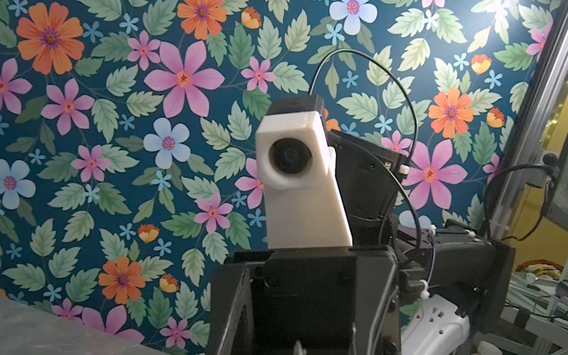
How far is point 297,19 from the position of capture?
69.7cm

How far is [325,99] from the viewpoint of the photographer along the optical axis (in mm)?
709

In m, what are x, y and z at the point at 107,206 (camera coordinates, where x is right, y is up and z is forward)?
(-0.336, -0.053, 0.735)

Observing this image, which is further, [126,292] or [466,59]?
[126,292]

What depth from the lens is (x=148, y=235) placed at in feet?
2.429

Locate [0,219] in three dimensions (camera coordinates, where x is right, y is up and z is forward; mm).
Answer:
(-535, -75, 736)

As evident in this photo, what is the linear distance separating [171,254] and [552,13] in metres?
0.852

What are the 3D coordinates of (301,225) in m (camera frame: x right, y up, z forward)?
(0.010, -0.027, 0.219)

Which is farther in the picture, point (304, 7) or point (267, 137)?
point (304, 7)

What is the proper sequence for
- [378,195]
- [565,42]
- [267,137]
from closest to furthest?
[267,137], [378,195], [565,42]

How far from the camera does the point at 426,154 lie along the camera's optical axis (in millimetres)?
715

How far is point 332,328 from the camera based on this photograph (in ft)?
0.683

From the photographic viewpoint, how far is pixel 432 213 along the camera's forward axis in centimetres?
72.4

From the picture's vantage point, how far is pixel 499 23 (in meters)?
0.689

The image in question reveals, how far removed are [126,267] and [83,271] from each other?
0.082m

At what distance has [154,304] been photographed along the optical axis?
0.750m

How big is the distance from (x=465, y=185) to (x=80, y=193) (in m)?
0.744

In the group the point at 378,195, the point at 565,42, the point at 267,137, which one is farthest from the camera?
the point at 565,42

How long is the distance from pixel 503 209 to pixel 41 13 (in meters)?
0.926

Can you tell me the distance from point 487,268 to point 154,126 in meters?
0.604

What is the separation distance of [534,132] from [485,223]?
0.187 metres

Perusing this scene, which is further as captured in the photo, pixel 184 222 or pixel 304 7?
pixel 184 222

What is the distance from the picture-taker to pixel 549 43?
68.2cm
